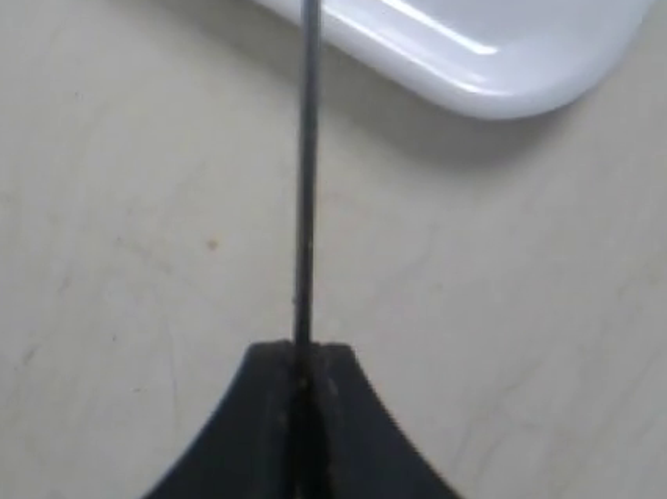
Is the point at 72,129 more distant from the camera than 10 cm? (Y/N)
Y

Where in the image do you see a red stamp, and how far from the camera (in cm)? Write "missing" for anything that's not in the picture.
missing

Give a pixel on the metal skewer, and its distance along the optical axis in cm. Write "missing" for anything that's not in the picture.
309,88, 18.6 cm

